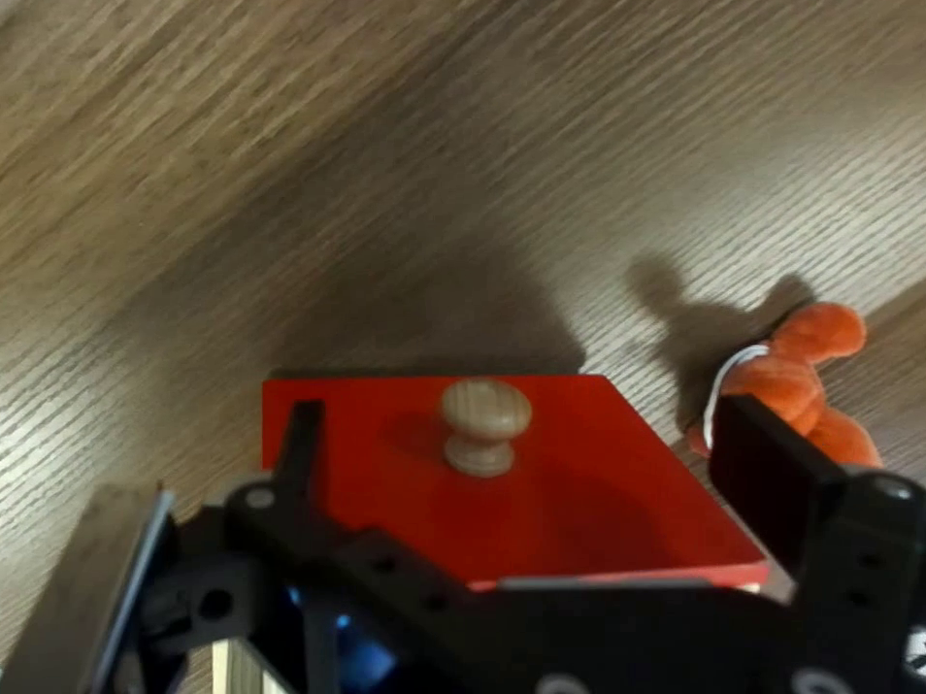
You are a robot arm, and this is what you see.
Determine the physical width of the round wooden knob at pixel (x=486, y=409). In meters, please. 0.019 meters
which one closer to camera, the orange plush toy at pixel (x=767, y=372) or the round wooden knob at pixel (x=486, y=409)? the round wooden knob
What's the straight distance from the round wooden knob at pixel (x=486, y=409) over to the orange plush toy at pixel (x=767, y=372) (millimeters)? 92 millimeters
